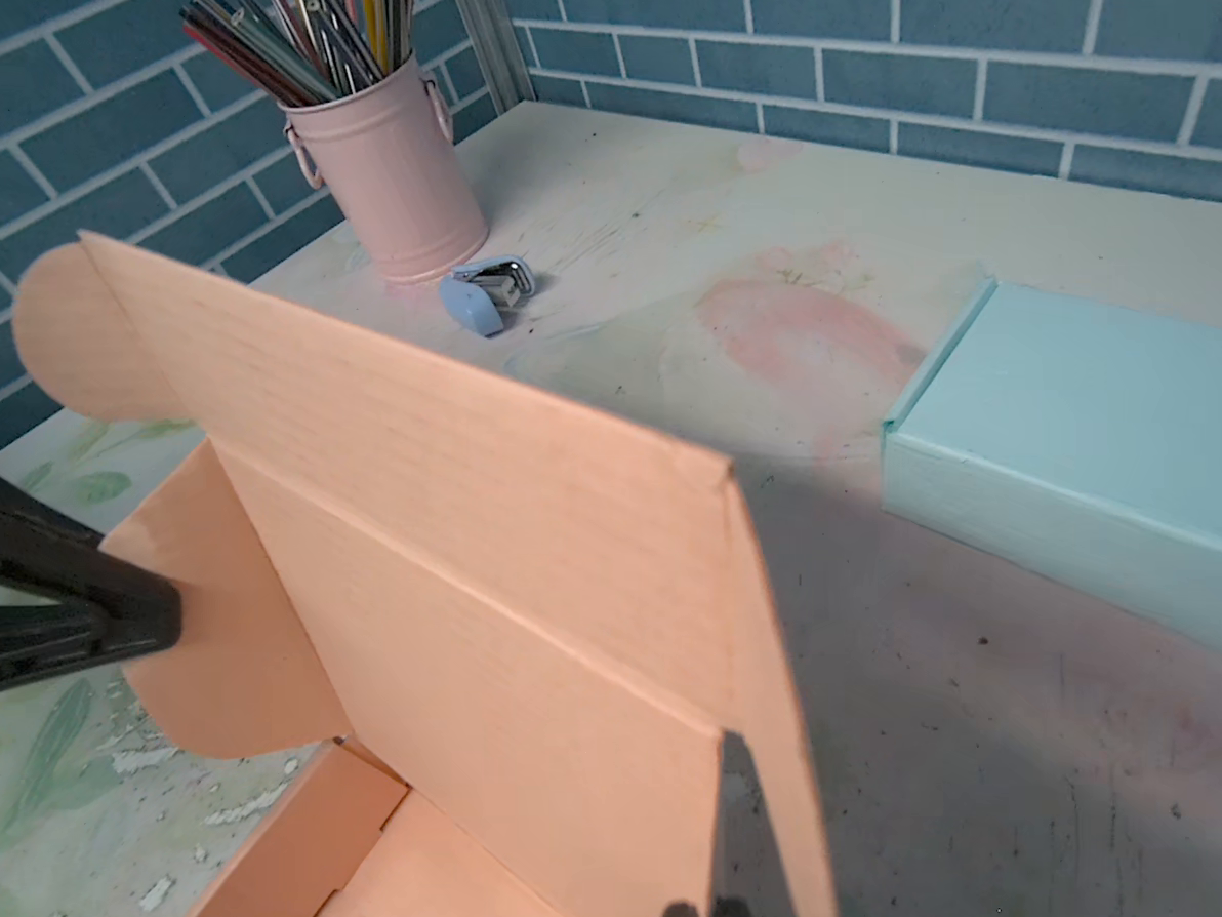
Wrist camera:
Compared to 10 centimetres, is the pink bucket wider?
Nope.
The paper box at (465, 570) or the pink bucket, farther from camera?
pink bucket
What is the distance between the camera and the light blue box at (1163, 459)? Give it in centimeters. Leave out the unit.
24.4
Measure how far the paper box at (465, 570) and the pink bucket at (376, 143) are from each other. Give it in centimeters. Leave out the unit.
44.1
